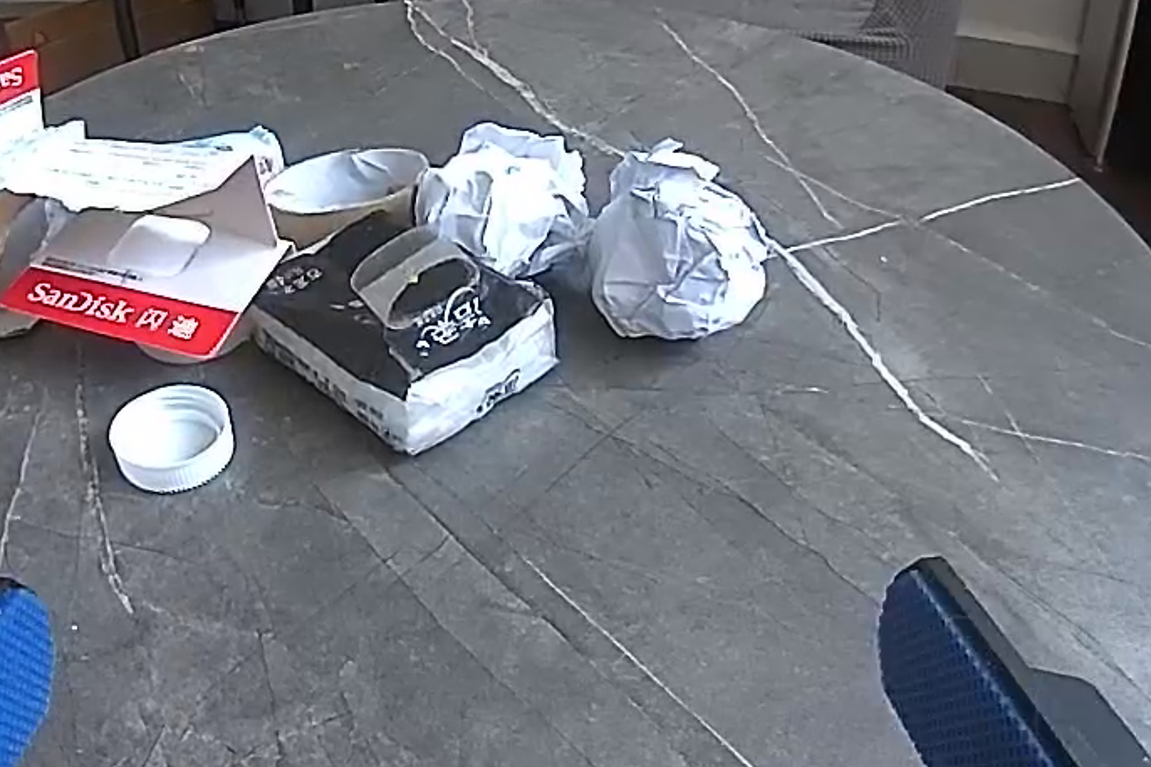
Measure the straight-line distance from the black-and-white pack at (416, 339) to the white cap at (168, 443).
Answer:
Around 69 mm.
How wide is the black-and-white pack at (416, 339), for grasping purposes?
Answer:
Something like 51 mm.
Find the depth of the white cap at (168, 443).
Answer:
The depth is 253 mm.
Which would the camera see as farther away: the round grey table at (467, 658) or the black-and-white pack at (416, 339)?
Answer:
The black-and-white pack sits farther back.
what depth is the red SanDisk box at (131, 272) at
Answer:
283 mm from the camera.
